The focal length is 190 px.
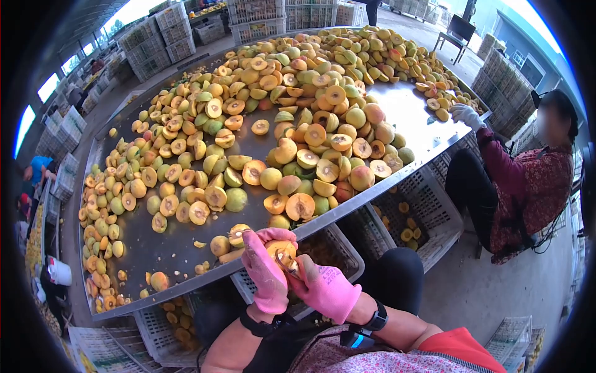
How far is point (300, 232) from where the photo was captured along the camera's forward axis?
0.397 meters

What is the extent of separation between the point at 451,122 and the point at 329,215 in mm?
704

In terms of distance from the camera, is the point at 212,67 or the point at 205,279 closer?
the point at 205,279

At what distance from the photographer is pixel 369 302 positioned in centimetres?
27.7

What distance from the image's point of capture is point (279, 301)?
26.5cm

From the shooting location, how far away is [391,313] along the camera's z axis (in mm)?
280

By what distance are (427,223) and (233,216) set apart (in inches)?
33.11

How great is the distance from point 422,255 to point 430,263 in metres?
0.134

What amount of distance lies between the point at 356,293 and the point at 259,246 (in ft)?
0.576

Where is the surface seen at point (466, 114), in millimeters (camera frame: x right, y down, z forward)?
(599, -289, 471)

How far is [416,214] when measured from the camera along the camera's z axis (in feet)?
2.700

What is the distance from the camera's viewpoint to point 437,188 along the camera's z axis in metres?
0.639

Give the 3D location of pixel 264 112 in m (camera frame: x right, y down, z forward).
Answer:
(-0.140, -0.278, 0.622)

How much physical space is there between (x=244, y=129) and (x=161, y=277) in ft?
1.730

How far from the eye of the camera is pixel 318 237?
0.786m

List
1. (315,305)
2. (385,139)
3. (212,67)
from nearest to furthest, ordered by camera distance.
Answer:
(315,305) < (385,139) < (212,67)

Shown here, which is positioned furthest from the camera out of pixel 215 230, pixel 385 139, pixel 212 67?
pixel 212 67

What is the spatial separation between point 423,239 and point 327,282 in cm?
77.2

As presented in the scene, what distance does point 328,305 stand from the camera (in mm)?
260

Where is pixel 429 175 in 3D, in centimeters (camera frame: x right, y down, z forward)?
(51.2, -6.8, 66.4)

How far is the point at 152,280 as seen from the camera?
0.361 m

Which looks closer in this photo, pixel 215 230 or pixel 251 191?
pixel 215 230
